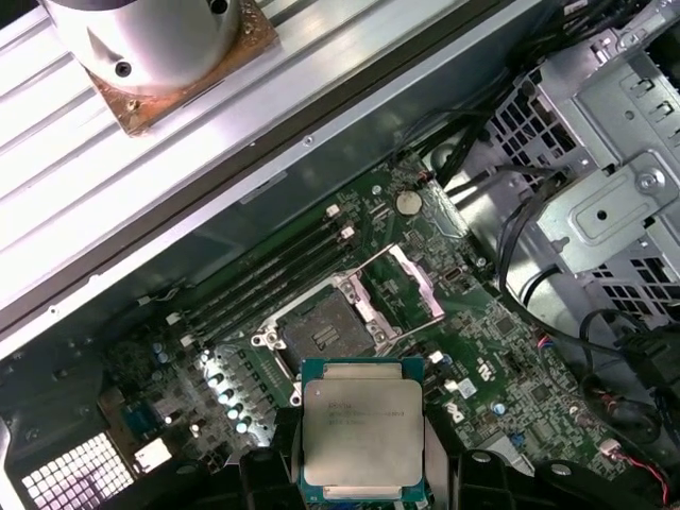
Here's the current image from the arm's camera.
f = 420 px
What's the distance from my viewpoint to the cpu cover at (409, 281)?
Options: 7.0 inches | 13.2 inches | 24.6 inches | 3.8 inches
13.2 inches
Find the depth of the surface at (479, 304).
Options: 9.1 inches | 18.9 inches | 13.1 inches
13.1 inches
How far does the camera sit from the surface at (509, 418)?
Options: 12.8 inches | 8.1 inches | 32.1 inches | 20.3 inches
12.8 inches
How far do you reckon the surface at (479, 304) is from the cpu cover at (409, 281)?
Options: 5.3 inches | 2.3 inches | 8.0 inches | 3.5 inches
2.3 inches
In the actual world, the surface at (446, 334) is how far from the surface at (610, 296)?
Options: 11.9 inches | 8.0 inches | 5.4 inches
5.4 inches
